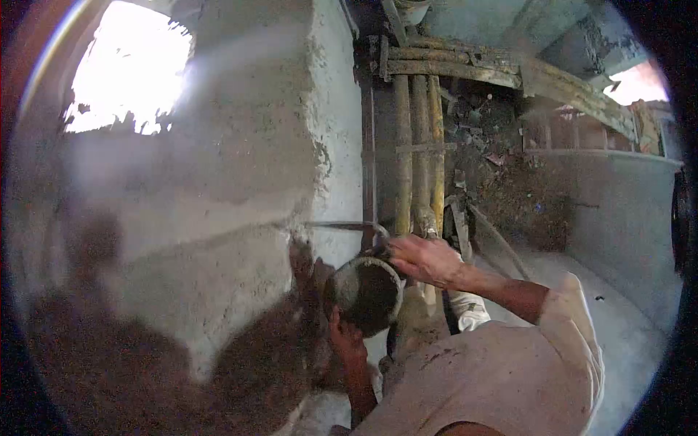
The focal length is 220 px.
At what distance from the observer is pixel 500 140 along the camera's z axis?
2.377 meters

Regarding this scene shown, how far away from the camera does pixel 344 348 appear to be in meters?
0.746

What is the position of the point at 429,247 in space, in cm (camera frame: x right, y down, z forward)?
(13.8, 4.4, 36.5)

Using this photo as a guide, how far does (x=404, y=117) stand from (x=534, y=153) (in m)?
2.647

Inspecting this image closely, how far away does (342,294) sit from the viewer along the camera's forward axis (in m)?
0.714

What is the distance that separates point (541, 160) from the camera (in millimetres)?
2278

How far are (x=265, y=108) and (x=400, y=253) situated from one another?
0.414 metres

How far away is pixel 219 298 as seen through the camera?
1.107ft

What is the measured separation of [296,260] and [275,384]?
0.394 m

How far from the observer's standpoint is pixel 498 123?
235.8 cm

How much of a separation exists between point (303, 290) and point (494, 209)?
2838 mm

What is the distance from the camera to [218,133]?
299 mm

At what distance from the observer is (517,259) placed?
59.85 inches

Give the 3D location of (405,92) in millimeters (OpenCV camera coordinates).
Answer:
(352, -811, 1194)

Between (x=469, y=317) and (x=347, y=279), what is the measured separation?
0.384 m

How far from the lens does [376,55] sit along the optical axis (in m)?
1.079

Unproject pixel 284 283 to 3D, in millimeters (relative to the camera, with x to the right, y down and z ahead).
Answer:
(-180, 173, 596)
